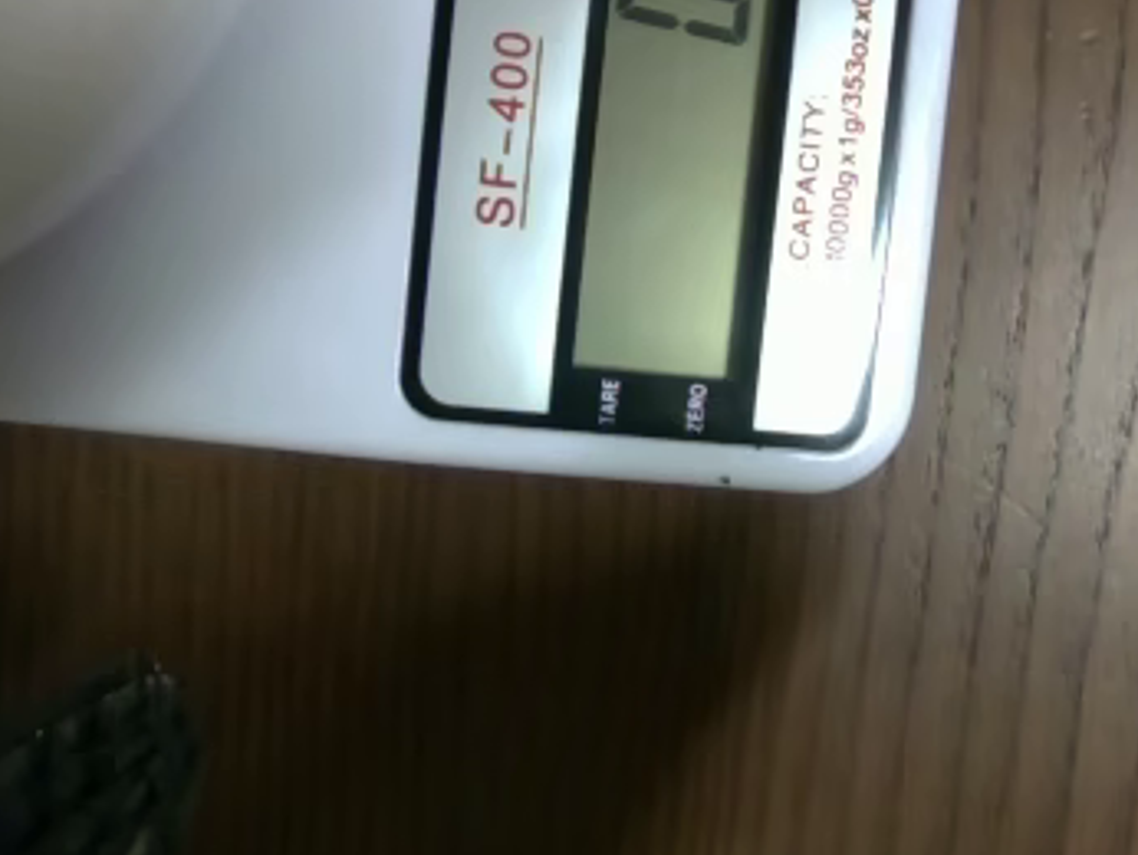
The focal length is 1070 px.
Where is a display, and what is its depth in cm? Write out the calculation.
Position in the image: (682, 70)
Opposite edges: (596, 145), (746, 161)
Size in pixels = √((746 − 596)² + (161 − 145)²) = 151 px
Actual size ≈ 1.8 cm
Depth = focal length × actual size / size in pixels = 1070 × 1.8 / 151 = 12.8 cm
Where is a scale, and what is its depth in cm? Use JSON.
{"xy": [508, 228], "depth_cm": 12.5}
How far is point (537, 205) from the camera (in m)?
0.12
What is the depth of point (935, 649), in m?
0.15
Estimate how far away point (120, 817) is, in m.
0.09
